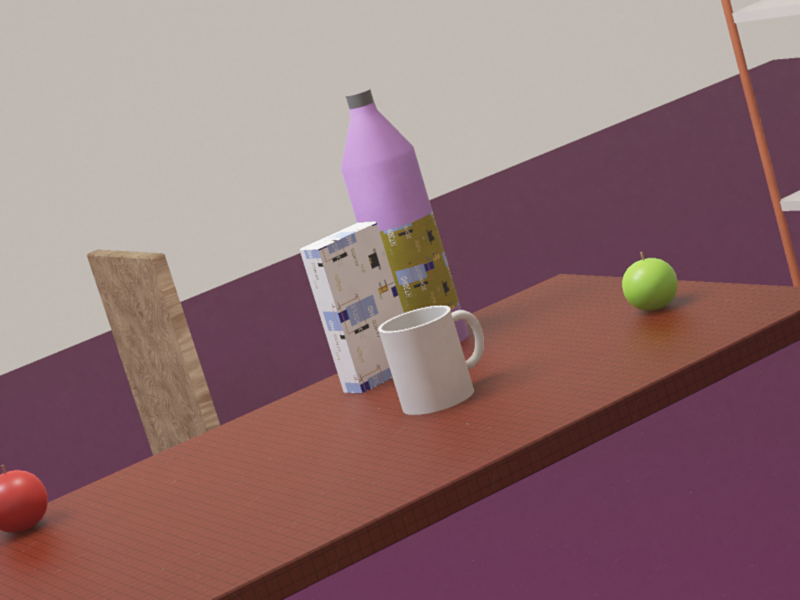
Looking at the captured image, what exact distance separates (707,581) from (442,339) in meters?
1.40

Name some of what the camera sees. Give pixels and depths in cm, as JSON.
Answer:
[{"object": "mug", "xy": [430, 358], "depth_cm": 213.2}, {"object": "box", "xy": [354, 302], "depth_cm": 229.2}]

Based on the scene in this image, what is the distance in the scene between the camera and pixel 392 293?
2.33m

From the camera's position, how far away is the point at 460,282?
605.5cm

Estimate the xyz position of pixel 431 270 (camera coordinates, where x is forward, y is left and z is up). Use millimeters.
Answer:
(2367, -36, 34)

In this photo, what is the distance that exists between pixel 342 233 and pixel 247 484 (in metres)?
0.35

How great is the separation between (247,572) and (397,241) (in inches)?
24.64

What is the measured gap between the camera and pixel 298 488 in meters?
2.02

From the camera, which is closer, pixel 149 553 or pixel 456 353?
pixel 149 553

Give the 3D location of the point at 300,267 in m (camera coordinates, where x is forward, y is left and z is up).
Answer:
(6.984, 0.339, 0.111)

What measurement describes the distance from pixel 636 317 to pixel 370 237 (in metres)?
0.31

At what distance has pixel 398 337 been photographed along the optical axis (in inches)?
83.92

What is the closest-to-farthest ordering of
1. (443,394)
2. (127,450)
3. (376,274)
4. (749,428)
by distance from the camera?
(443,394)
(376,274)
(749,428)
(127,450)

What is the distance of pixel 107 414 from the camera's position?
18.817 feet

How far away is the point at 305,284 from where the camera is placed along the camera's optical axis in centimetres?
668.2

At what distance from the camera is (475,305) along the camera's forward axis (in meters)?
5.72

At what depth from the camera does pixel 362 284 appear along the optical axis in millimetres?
2300

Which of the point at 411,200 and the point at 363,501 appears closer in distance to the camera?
the point at 363,501
